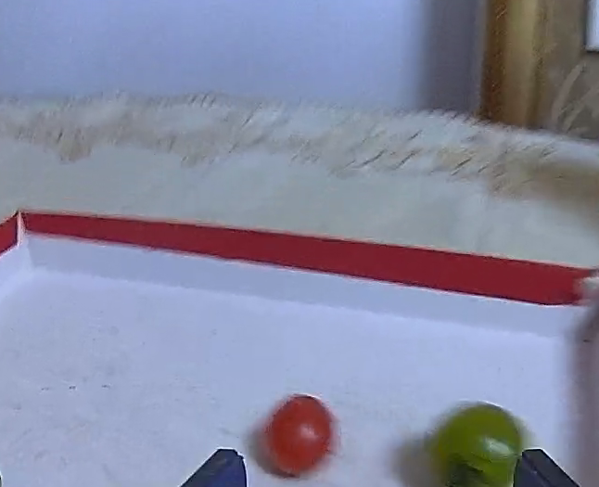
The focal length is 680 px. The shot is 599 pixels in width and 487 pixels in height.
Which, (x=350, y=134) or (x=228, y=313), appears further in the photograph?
(x=350, y=134)

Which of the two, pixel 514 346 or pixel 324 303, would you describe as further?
pixel 324 303

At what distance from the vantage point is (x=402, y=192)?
0.48 m

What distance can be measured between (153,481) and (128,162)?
35.8cm

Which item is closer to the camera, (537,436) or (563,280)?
(537,436)

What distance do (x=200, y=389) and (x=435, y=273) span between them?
117 millimetres

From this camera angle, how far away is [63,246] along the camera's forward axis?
1.217 ft

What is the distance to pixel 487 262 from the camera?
0.30 m

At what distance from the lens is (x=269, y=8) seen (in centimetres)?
94.3

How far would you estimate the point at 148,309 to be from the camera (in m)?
0.34

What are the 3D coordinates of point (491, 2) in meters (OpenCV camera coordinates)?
(0.229, -0.300, 0.795)

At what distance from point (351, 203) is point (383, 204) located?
0.068 ft

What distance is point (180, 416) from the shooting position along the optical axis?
0.27m

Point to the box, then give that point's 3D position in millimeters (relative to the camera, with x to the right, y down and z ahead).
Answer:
(297, 242), at (-1, 0, 330)

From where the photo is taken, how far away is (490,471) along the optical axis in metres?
0.20

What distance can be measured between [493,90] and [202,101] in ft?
1.20

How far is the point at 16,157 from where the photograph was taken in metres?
0.58

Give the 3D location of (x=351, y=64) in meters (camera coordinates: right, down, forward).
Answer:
(0.070, -0.252, 0.955)
